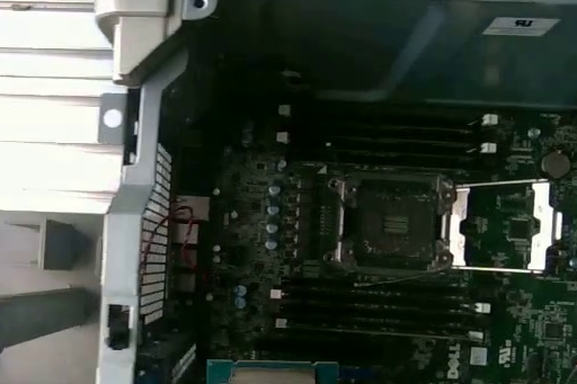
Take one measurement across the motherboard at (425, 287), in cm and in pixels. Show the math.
Actual span ≈ 29.7 cm
Edge pixels: (180, 263), (575, 302)
Span in the image = √((575 - 180)² + (302 - 263)²) = 397 px
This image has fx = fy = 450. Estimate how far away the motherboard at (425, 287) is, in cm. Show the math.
Depth = focal length · actual span / span in the image = 450 · 29.7 / 397 = 33.7 cm
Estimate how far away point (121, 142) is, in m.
0.212
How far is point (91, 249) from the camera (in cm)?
36.2
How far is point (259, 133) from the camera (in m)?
0.345
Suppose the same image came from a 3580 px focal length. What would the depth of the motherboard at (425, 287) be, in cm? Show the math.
Depth = focal length · actual span / span in the image = 3580 · 29.7 / 397 = 267.8 cm
